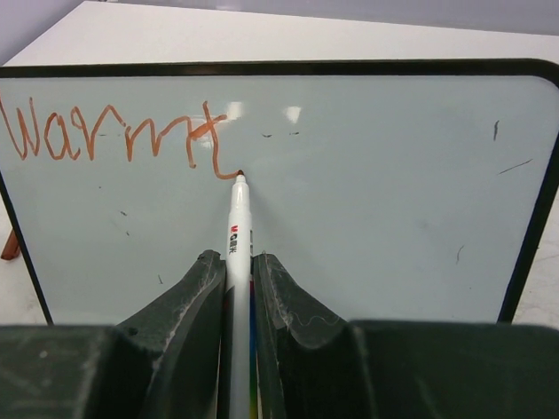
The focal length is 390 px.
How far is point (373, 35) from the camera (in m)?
0.540
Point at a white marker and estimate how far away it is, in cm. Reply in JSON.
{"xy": [234, 341], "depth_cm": 10.7}
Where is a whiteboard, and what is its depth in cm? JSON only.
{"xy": [394, 153], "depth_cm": 18.0}
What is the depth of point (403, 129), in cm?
17.5
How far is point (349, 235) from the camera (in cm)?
20.4
